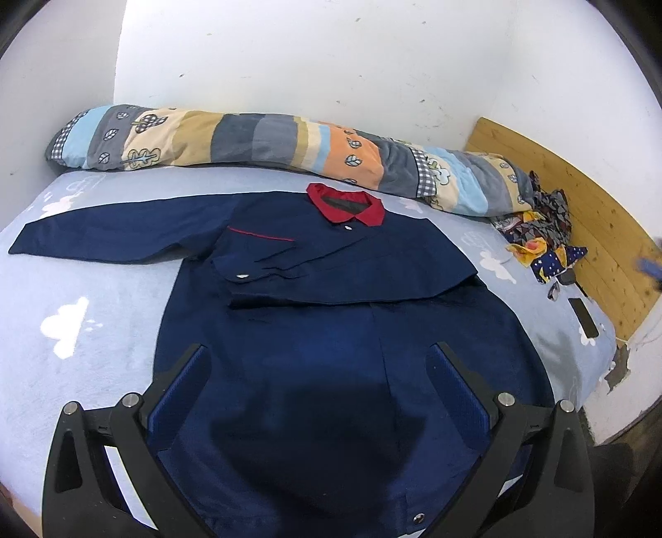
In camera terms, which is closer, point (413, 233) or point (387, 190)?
point (413, 233)

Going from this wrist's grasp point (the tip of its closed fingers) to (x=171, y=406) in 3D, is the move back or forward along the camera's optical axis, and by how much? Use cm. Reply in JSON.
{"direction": "back", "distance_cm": 6.4}

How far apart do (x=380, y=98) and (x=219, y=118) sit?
2.564 feet

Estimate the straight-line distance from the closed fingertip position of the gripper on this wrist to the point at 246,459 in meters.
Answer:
0.136

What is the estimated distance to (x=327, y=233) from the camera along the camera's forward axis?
437mm

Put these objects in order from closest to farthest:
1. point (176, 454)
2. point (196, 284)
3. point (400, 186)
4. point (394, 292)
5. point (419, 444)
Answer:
point (176, 454)
point (419, 444)
point (196, 284)
point (394, 292)
point (400, 186)

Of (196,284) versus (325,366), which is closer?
(325,366)

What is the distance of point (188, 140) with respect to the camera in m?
0.517

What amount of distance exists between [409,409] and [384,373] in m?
0.049

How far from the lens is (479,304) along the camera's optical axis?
0.375 metres

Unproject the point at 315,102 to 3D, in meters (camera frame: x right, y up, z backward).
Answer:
(-0.010, 0.733, -0.927)

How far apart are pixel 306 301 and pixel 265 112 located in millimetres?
967

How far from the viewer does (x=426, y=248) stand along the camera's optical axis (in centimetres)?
47.3

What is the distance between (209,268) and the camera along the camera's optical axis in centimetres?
31.0

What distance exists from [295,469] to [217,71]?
1198 millimetres

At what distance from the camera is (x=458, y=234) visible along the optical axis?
1.986 ft

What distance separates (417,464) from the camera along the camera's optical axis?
18.0 cm

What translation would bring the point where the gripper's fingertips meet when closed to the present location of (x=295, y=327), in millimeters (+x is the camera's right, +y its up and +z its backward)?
(-24, -26, -144)

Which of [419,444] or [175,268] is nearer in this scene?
[419,444]

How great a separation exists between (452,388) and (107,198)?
63.2cm

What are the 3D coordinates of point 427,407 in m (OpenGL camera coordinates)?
(0.119, -0.148, -0.229)

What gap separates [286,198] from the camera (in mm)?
507

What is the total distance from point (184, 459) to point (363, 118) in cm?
126.3

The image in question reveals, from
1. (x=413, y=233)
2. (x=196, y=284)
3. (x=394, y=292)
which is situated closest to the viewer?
(x=196, y=284)

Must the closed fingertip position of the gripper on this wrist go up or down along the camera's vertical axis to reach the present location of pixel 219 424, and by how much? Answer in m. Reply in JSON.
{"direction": "down", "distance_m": 0.096}

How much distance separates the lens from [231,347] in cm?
23.7

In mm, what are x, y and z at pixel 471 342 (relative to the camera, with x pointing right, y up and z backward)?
(218, -101, -304)
